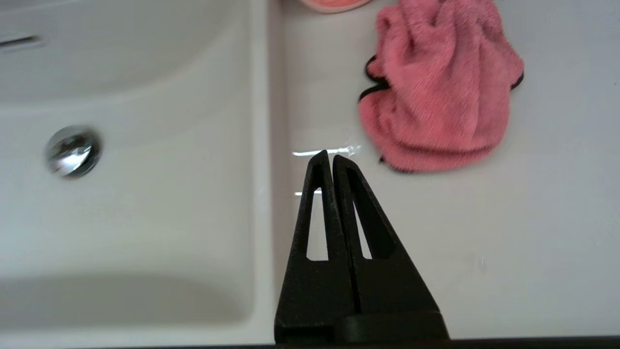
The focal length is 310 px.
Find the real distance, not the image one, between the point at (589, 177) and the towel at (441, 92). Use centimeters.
About 14.6 cm
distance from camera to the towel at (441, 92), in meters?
About 0.236 m
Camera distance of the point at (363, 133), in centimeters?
About 29.6 cm
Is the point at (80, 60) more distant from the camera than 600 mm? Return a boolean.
False
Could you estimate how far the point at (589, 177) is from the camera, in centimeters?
About 25.3 cm
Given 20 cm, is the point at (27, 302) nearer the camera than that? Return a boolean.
False
